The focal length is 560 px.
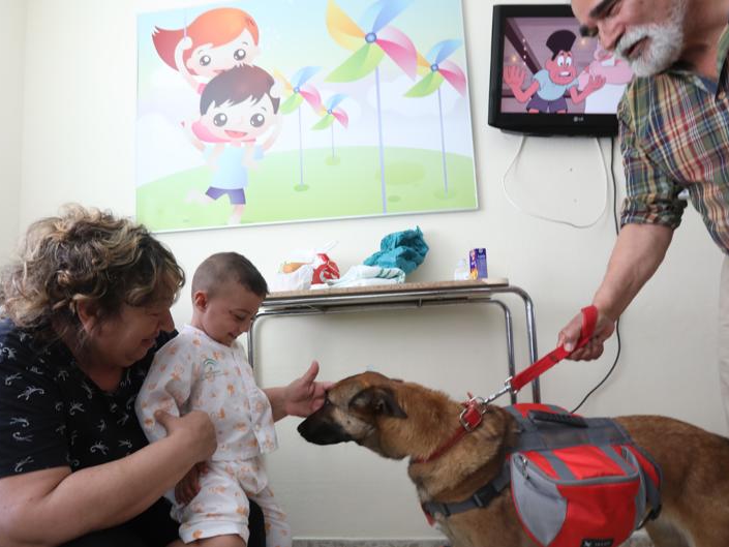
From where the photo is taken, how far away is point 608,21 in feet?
4.58

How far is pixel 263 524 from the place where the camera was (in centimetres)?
146

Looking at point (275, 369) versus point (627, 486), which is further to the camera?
point (275, 369)

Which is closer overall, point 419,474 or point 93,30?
point 419,474

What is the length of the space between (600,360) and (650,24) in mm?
1576

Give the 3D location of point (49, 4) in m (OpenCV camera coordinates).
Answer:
(-1.76, -1.50, 3.12)

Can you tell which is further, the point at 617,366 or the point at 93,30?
the point at 93,30

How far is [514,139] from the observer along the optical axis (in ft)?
8.78

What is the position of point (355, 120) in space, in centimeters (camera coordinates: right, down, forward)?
(-5, -75, 273)

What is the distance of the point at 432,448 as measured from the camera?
1.54 m

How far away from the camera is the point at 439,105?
8.81 feet

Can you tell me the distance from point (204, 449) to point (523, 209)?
1927 mm

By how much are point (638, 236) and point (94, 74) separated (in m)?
2.84

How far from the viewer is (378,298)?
7.37 feet

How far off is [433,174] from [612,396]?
1.28m

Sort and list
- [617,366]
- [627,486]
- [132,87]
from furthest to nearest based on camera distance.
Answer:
1. [132,87]
2. [617,366]
3. [627,486]

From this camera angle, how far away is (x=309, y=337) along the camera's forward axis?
2634 millimetres

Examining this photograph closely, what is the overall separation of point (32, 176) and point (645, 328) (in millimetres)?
3181

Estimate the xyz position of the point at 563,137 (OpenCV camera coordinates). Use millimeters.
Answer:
(938, -645, 2649)

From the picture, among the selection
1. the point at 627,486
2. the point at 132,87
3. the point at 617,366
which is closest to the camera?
the point at 627,486

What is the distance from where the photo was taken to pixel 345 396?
164 cm

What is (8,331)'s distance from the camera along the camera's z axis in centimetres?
107

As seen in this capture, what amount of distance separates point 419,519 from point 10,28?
324 cm
